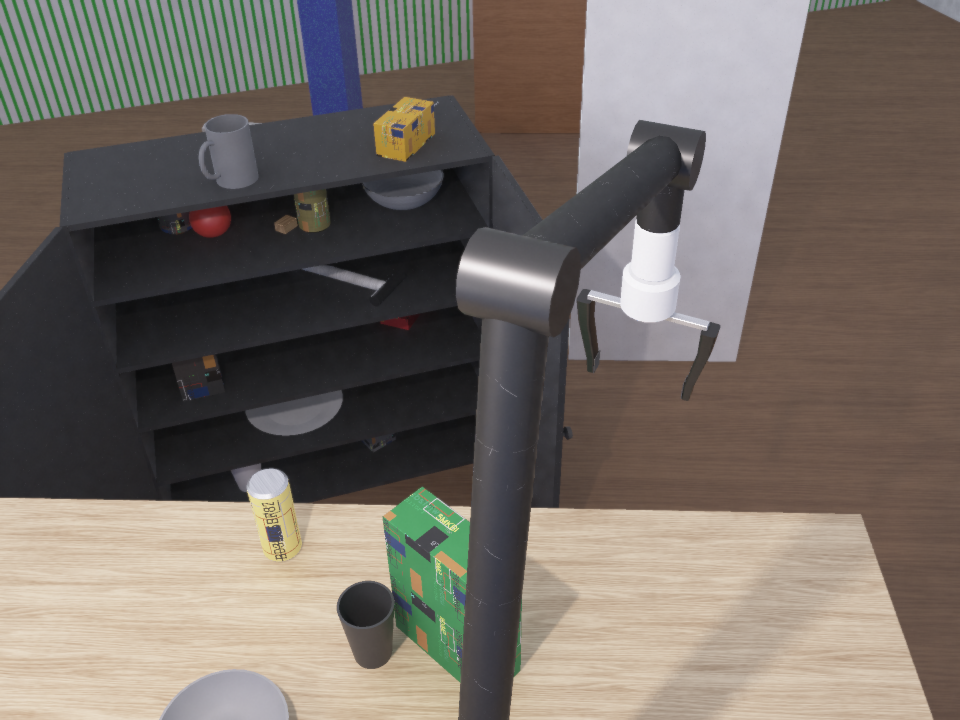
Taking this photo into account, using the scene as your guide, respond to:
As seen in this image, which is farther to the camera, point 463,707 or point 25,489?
point 25,489

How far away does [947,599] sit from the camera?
2.031 meters

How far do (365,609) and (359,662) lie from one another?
63 mm

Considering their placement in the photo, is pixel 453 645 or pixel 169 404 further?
pixel 169 404

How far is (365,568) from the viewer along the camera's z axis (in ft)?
4.127

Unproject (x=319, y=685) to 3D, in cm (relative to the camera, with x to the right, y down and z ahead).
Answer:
(-19.3, 39.2, 112.6)

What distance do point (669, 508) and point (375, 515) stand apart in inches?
43.44

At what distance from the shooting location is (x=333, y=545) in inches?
50.74

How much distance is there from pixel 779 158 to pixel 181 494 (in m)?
2.523

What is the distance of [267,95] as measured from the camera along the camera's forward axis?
409.3 cm

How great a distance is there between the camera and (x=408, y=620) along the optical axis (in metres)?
1.146

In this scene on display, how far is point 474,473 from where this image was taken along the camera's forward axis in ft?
2.017

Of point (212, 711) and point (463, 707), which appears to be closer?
point (463, 707)

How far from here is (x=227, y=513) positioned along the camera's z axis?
4.385 feet

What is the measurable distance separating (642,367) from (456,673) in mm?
1640

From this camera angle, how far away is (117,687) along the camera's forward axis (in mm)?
1128

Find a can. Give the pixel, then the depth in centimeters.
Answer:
(274, 514), 120.4 centimeters

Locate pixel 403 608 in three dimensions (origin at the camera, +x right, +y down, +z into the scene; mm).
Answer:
(-93, 303, 1139)
